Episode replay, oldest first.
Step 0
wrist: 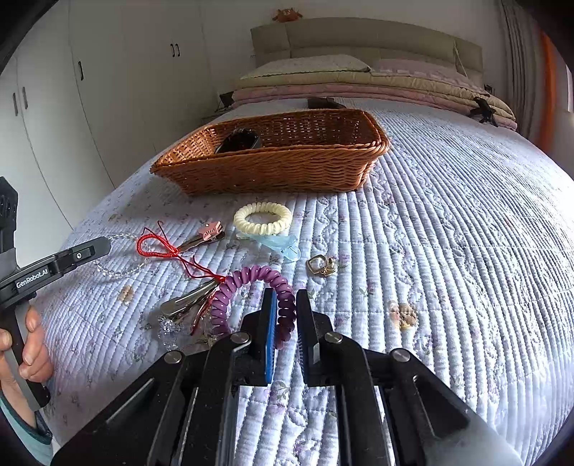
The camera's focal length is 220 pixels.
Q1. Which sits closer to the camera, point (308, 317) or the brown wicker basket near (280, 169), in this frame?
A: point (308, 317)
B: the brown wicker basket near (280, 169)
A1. A

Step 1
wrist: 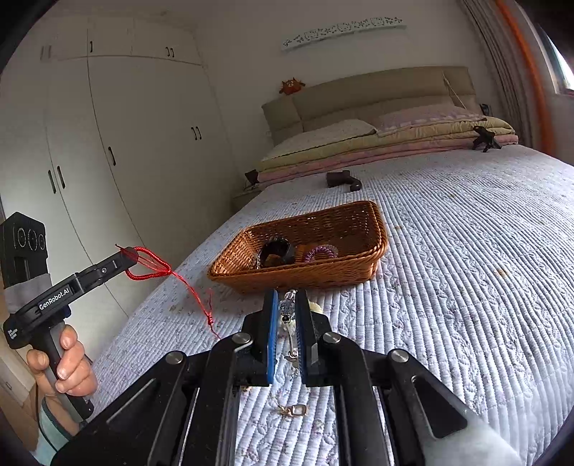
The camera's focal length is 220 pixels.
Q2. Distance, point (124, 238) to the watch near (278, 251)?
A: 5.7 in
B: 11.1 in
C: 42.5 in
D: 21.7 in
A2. C

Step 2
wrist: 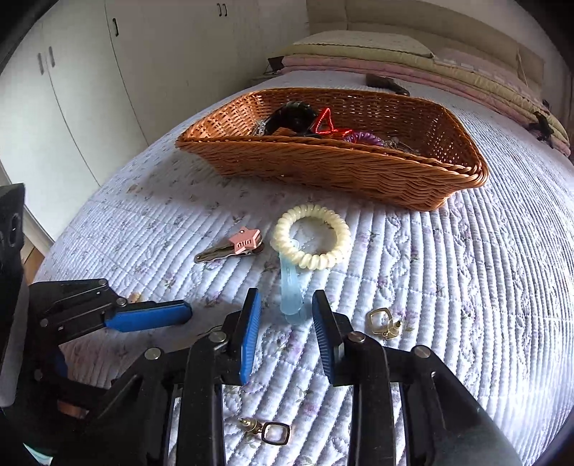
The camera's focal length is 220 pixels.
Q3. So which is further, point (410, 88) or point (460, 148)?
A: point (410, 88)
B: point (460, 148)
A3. A

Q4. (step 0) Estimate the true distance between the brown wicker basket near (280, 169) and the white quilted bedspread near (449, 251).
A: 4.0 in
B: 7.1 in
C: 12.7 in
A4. B

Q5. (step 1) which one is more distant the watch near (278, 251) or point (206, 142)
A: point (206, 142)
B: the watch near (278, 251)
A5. A

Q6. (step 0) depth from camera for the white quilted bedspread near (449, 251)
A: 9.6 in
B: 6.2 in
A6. B

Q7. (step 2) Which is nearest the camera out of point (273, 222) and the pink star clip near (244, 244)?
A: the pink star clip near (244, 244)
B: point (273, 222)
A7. A

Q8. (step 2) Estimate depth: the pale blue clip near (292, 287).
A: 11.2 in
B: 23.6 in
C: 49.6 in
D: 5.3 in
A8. D

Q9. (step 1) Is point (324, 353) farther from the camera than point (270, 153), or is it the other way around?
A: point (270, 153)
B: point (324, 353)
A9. A

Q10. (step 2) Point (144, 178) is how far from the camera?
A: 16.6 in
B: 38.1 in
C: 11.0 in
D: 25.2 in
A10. C

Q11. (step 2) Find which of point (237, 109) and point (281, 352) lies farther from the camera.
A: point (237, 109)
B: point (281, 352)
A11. A

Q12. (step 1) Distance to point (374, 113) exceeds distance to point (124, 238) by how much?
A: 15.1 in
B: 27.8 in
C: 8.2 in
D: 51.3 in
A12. A

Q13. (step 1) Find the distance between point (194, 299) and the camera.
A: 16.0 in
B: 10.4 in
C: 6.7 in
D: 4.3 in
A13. A

